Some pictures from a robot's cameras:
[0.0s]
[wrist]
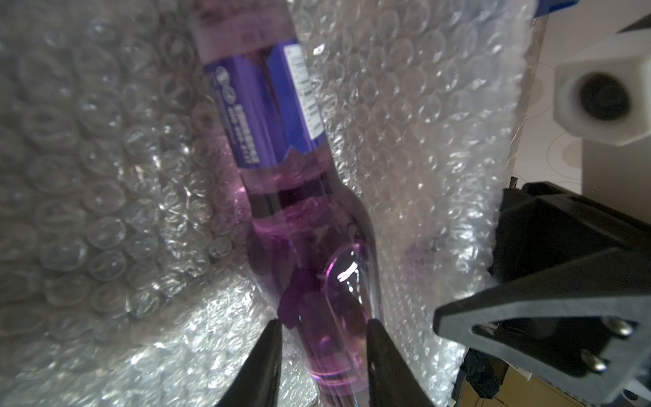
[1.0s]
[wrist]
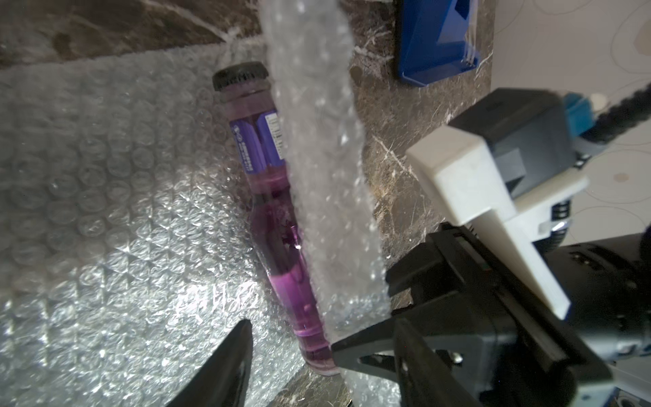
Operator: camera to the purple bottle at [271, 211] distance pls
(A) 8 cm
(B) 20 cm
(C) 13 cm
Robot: (C)
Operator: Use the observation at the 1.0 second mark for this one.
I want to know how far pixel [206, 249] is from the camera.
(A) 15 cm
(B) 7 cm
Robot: (A)
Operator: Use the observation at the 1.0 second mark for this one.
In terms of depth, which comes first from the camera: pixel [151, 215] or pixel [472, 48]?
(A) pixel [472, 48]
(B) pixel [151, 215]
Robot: (B)
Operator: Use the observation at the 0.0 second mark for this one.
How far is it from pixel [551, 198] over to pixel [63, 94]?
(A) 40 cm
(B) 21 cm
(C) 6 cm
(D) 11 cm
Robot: (B)
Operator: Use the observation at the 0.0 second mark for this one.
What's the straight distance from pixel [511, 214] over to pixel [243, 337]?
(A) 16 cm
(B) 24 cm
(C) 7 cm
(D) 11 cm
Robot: (A)
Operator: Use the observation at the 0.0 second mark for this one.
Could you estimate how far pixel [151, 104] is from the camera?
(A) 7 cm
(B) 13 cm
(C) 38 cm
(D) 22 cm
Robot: (A)
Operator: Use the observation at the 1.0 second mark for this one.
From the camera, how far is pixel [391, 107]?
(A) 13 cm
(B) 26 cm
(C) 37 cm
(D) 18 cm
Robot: (B)
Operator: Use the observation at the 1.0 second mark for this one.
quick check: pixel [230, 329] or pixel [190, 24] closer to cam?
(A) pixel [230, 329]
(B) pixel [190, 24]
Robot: (B)
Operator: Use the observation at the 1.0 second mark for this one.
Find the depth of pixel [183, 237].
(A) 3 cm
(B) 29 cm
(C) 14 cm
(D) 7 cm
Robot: (C)
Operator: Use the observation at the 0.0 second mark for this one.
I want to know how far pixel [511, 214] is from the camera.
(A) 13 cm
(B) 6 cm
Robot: (A)
